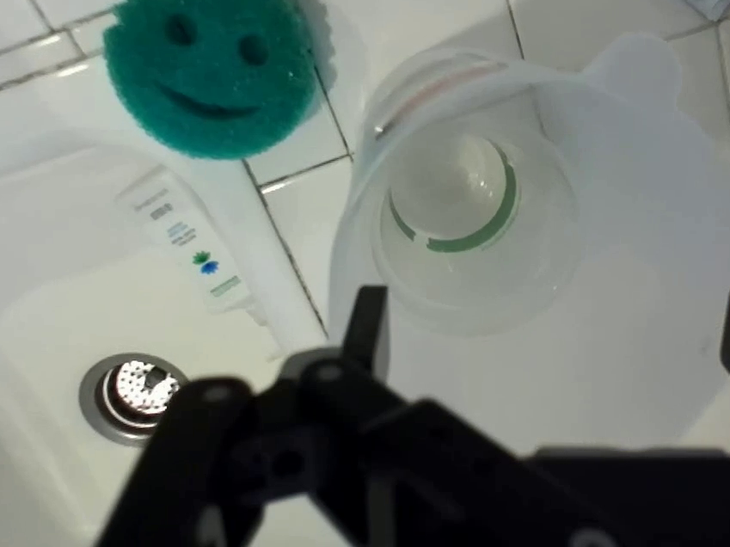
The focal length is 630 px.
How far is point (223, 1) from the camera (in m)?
0.29
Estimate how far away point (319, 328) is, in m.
0.40
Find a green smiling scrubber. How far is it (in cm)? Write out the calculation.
Pixel: (209, 58)
Opposite edges: (124, 105), (295, 5)
Span in pixels = √((295 - 124)² + (105 - 5)²) = 198 px
Real span ≈ 9.4 cm
Depth = focal length · real span / span in pixels = 630 · 9.4 / 198 = 29.9 cm
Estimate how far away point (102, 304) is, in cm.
58.2
